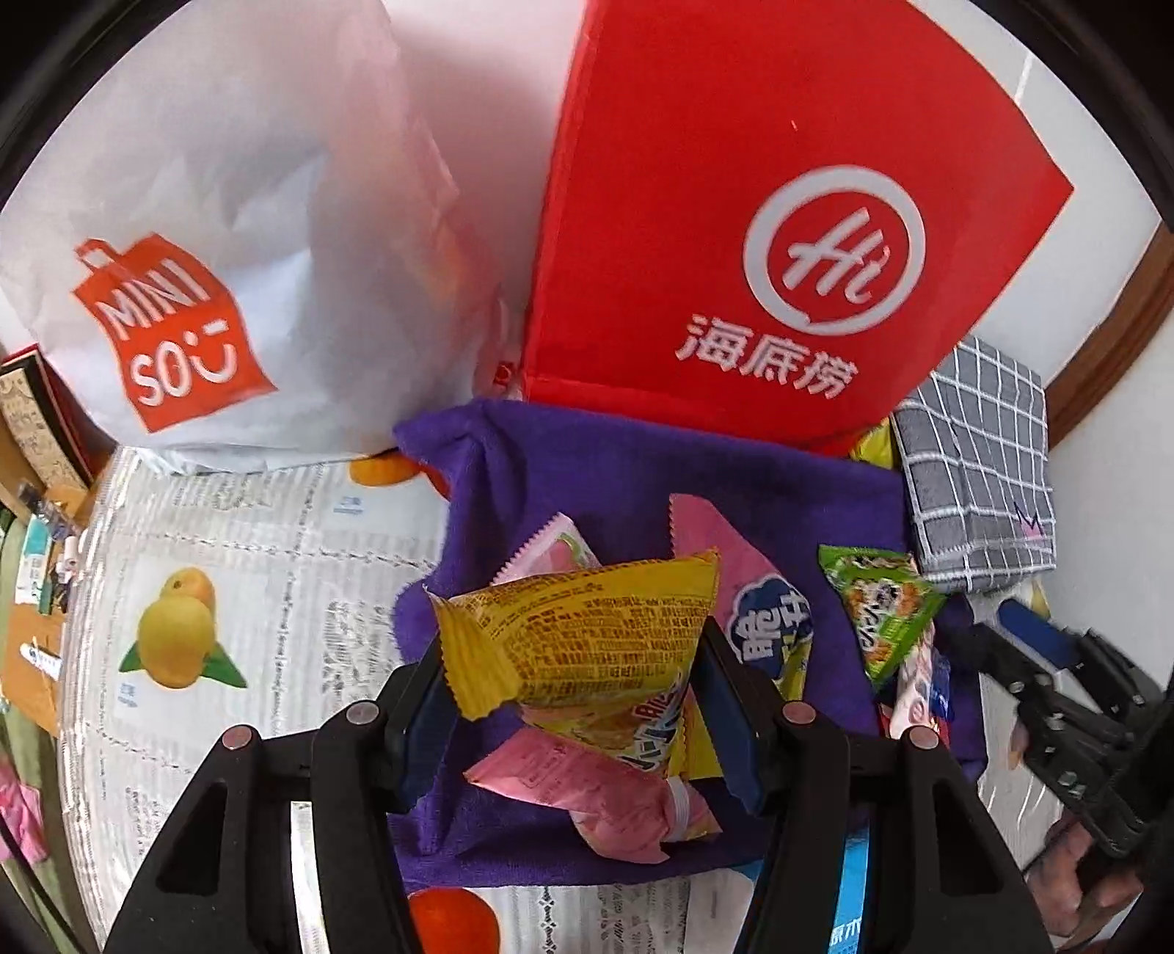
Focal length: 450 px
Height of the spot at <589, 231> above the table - 13.0 centimetres
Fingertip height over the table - 7.4 centimetres
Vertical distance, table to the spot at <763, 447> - 3.5 centimetres
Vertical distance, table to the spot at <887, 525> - 1.7 centimetres
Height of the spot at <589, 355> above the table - 6.7 centimetres
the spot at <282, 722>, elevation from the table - 0.0 centimetres
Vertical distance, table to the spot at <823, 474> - 2.9 centimetres
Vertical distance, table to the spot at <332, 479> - 0.0 centimetres
